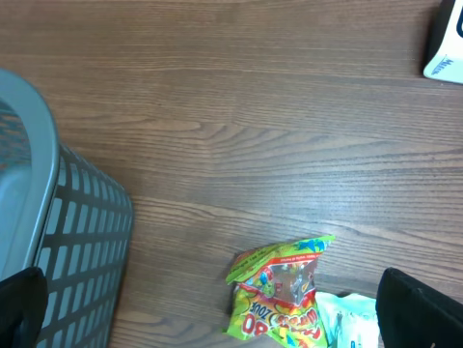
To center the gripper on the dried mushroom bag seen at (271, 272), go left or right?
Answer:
Right.
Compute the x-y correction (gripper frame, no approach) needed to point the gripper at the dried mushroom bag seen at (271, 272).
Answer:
79 mm to the right and 204 mm down.
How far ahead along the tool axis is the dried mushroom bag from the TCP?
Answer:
~222 mm.
